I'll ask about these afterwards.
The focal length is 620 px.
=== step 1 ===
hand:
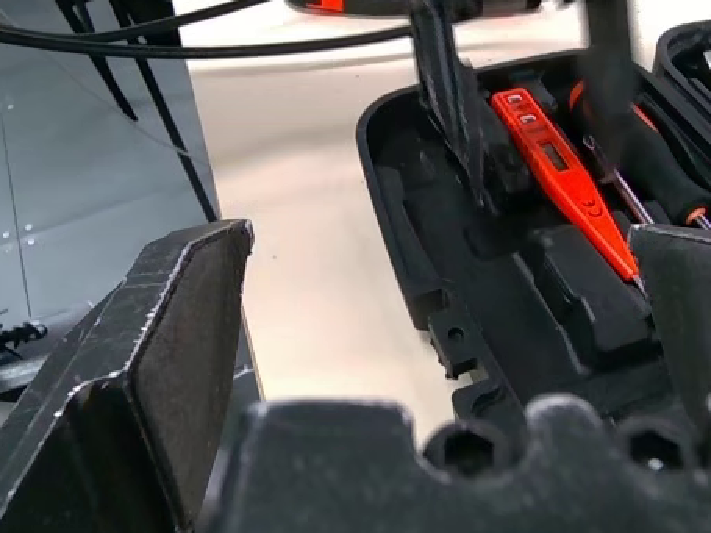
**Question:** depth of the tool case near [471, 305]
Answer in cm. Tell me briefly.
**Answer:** I'd say 22.8 centimeters.

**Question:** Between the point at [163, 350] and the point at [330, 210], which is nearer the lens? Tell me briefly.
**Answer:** Should be the point at [163, 350].

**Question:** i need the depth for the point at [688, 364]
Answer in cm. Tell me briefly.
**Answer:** It's roughly 8.2 centimeters from the lens.

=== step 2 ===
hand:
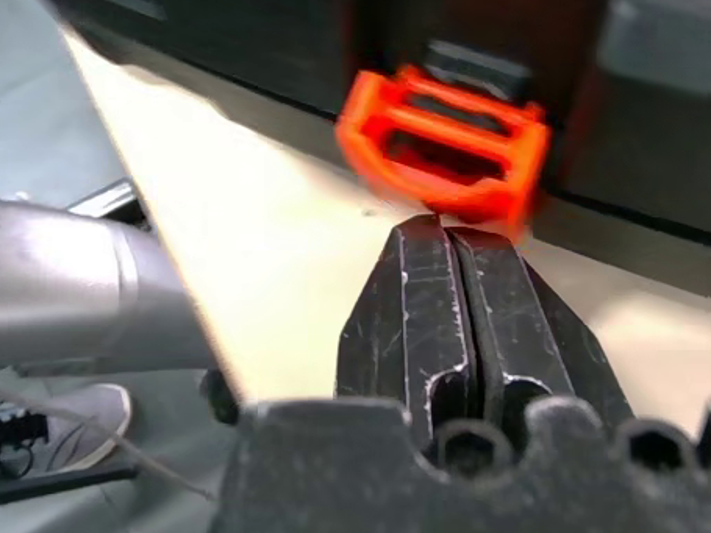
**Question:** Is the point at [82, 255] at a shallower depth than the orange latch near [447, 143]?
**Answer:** No.

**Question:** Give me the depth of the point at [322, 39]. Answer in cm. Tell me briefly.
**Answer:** I'd say 8.6 centimeters.

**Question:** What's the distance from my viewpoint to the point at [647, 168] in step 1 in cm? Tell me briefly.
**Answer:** 24.2 centimeters from the camera.

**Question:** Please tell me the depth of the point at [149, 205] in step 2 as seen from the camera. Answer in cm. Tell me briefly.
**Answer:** About 15.7 centimeters.

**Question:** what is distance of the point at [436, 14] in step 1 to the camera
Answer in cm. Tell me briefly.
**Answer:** I'd say 22.4 centimeters.

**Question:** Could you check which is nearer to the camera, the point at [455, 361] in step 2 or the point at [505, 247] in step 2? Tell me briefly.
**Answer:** the point at [455, 361] in step 2

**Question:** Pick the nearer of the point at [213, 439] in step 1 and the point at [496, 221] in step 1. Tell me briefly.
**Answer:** The nearer one is the point at [213, 439] in step 1.

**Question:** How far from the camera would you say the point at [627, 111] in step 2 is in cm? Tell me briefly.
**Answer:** The depth is 7.1 centimeters.

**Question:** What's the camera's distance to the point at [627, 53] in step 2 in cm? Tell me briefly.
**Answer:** 6.8 centimeters, roughly.

